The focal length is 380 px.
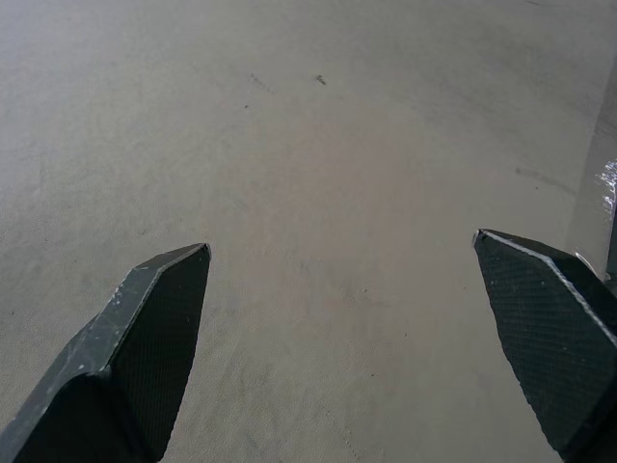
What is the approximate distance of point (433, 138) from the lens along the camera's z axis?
19.8cm

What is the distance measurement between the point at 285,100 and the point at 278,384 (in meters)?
0.134

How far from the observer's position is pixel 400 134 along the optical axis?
0.194 m

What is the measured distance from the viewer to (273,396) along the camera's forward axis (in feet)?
0.361

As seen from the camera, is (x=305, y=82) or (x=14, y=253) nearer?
(x=14, y=253)

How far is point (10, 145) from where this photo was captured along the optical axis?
13.8 centimetres

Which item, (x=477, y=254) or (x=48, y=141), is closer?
(x=477, y=254)

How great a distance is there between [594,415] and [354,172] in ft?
0.417

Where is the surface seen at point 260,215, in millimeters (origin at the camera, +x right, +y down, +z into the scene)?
(-18, -7, 147)

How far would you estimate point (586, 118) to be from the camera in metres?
0.252

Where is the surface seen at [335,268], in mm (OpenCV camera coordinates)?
(10, 13, 140)

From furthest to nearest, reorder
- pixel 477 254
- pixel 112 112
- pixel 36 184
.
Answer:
1. pixel 112 112
2. pixel 36 184
3. pixel 477 254

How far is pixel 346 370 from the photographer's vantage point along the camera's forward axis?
0.119 m

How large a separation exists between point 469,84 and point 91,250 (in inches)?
9.12

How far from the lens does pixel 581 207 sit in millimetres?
193

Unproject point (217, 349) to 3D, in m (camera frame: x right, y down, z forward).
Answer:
(-0.027, 0.035, 0.114)

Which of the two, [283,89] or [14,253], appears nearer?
[14,253]

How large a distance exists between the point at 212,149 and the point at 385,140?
8.4cm

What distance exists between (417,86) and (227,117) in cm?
11.9

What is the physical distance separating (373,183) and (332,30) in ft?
0.417

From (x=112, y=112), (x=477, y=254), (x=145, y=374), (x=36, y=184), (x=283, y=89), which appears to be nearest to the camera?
(x=145, y=374)

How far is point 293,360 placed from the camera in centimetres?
11.8

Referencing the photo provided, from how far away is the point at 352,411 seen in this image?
0.369ft
